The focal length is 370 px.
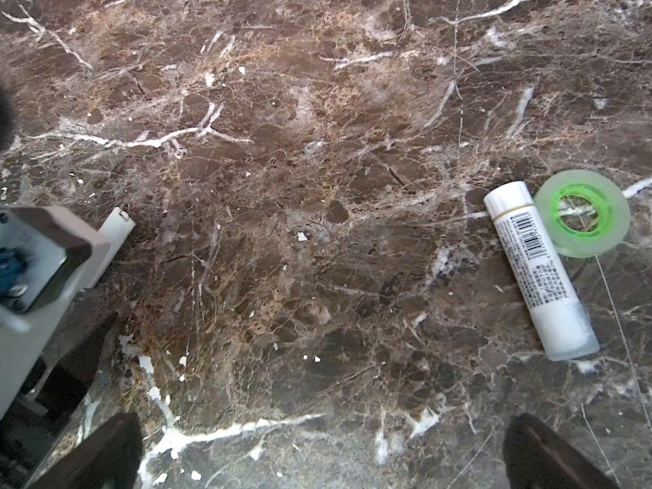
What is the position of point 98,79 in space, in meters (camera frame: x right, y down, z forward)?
(-0.221, -0.150, 0.343)

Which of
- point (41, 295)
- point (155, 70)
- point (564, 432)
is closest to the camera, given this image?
point (41, 295)

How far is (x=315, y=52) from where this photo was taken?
30.5cm

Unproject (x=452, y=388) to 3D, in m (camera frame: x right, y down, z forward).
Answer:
(0.075, 0.079, 0.224)

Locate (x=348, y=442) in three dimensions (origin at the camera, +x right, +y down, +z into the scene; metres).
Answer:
(0.013, 0.111, 0.227)

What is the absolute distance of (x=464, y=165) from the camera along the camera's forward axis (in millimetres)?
256

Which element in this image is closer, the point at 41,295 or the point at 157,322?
the point at 41,295

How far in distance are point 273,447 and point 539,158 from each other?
24.8cm

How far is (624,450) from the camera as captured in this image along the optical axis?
201 millimetres

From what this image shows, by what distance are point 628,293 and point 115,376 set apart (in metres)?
0.336

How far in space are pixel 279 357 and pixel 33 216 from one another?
0.509ft

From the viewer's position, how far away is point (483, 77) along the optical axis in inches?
10.67

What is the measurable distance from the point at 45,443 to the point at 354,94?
0.280m

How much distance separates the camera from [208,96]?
1.030 feet

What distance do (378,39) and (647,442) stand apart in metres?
0.301

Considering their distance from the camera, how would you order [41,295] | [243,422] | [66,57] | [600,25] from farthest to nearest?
[66,57] → [600,25] → [243,422] → [41,295]

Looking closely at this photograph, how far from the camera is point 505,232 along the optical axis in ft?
0.731

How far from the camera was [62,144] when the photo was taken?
33.0 centimetres

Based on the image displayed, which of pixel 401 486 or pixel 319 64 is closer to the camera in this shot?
pixel 401 486

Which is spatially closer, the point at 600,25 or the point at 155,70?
the point at 600,25

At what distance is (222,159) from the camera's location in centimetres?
29.4

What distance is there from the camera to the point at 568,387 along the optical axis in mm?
213

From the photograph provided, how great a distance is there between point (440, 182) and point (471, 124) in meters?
0.049
